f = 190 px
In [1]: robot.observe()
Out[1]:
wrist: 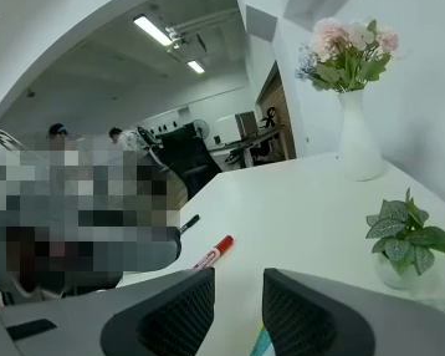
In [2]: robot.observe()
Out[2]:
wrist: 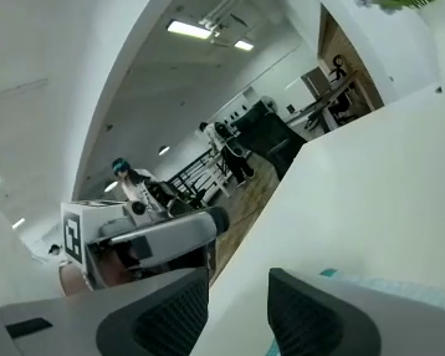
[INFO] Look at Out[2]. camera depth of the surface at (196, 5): 245 centimetres
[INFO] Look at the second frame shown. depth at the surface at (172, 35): 289 centimetres
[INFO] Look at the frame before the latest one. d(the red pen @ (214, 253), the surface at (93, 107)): 568 centimetres
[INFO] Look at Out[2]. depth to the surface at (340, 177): 34 centimetres
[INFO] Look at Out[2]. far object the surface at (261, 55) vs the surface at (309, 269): the surface at (261, 55)
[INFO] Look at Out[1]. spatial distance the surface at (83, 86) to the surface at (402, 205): 525 centimetres
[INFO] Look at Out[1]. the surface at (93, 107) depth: 437 centimetres
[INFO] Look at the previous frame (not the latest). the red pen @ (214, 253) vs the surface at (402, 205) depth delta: 14 centimetres
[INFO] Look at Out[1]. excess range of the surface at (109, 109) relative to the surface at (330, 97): 368 centimetres
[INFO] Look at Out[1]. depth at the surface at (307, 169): 55 centimetres
